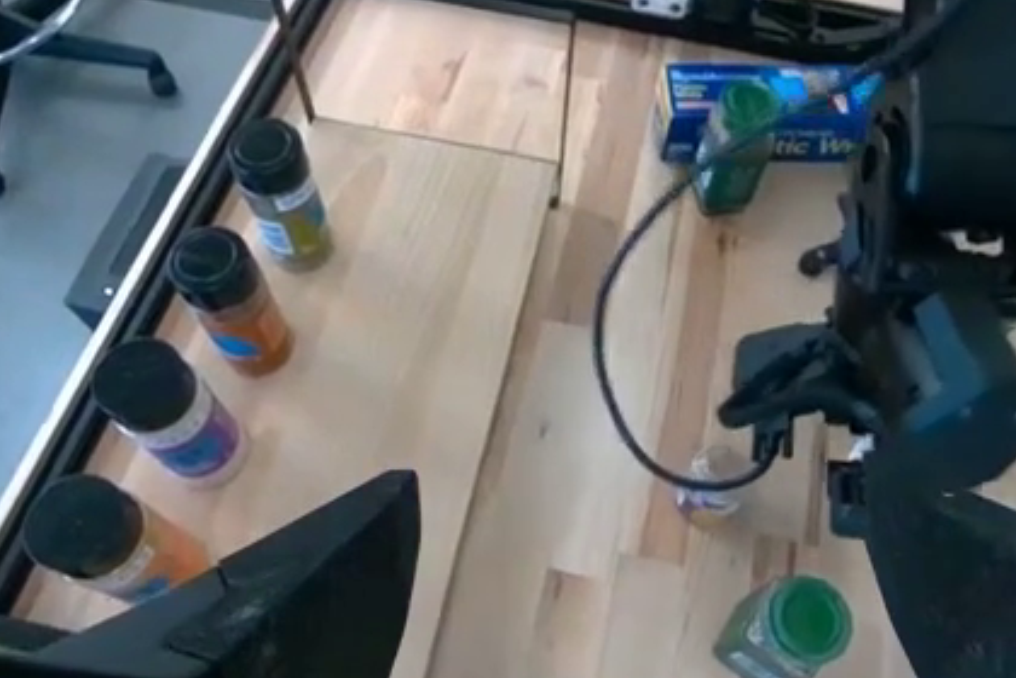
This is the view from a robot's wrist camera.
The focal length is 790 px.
[request] When the black cap located at <81, 536> is dragged toward the photo's centre, which side of it leads, right or left?
[reply] Right
[request] Looking at this photo directly, which side of the picture is the jar located at <214, 272> on, left or right?
[reply] Left
[request] If you read the photo like a line of English text, does the black cap located at <81, 536> come after or before the middle?
[reply] Before
